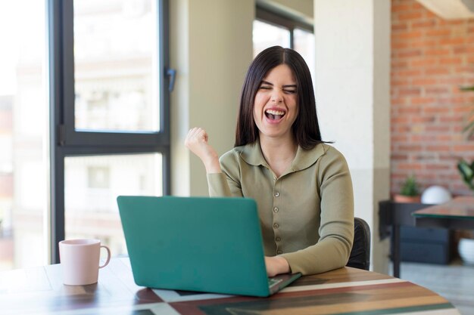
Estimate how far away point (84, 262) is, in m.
1.294
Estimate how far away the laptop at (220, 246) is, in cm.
116.5
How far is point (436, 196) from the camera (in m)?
4.887
